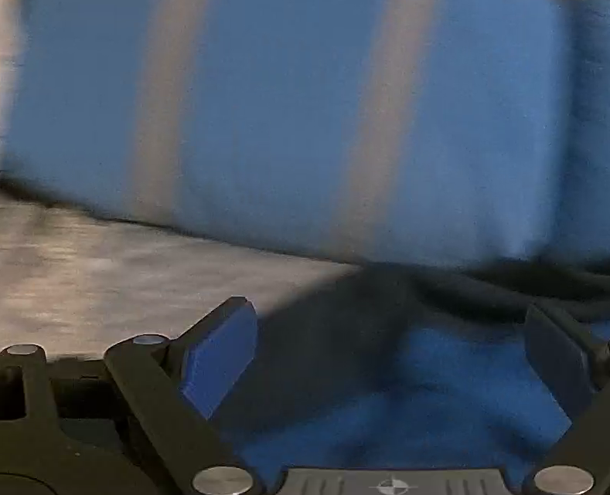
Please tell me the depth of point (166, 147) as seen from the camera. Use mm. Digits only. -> 509
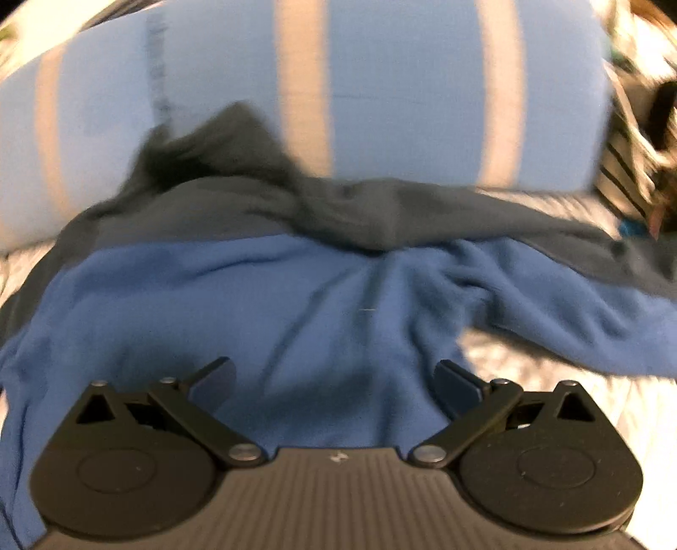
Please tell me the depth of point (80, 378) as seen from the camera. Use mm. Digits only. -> 170
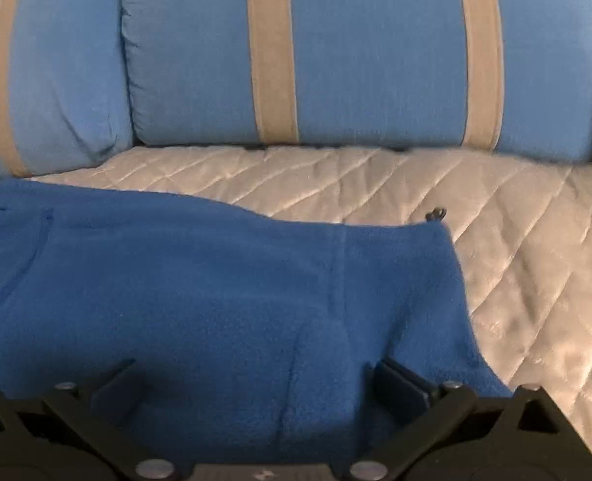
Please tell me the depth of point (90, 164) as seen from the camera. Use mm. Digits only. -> 416
